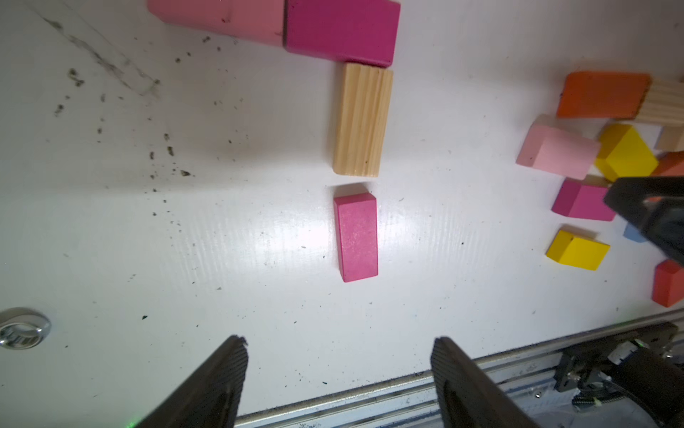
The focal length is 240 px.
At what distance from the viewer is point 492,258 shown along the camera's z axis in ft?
0.741

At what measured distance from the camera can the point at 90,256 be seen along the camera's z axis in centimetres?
15.0

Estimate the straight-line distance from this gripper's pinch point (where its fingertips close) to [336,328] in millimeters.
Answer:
127

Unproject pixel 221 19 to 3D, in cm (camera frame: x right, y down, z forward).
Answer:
(-5.7, -8.6, 11.3)

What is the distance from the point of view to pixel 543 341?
0.960 ft

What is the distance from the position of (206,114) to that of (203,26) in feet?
0.130

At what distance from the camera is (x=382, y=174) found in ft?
0.570

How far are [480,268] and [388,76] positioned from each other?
0.185 m

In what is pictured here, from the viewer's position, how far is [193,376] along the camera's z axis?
0.071 metres

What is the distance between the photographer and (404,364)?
25.1 cm

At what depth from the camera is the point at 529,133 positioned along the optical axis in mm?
187

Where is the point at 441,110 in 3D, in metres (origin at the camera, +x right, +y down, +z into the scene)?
(0.070, -0.067, 0.167)

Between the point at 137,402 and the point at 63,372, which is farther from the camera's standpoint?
the point at 137,402

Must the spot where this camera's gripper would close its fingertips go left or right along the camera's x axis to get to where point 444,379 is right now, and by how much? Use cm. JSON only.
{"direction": "right", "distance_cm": 3.7}

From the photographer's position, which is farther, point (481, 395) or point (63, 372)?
point (63, 372)

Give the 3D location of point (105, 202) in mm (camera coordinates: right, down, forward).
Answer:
(-141, -6, 142)

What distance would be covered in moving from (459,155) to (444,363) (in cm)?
14.4

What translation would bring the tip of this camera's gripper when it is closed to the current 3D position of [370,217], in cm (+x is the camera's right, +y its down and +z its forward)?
(2.0, -4.8, 7.2)

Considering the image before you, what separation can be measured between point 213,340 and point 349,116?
18.9cm

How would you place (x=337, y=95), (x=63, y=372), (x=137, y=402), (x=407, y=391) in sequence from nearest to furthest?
(x=337, y=95)
(x=63, y=372)
(x=137, y=402)
(x=407, y=391)

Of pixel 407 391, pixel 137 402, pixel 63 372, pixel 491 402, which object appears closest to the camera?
pixel 491 402

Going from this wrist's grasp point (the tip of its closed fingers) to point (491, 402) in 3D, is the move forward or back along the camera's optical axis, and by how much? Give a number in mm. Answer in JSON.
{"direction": "back", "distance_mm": 33}

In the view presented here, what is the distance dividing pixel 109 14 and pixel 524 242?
1.083 feet

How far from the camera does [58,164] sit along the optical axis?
5.16 inches

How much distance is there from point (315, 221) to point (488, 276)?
0.593 feet

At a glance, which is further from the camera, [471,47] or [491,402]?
[471,47]

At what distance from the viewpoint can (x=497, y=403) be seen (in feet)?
0.204
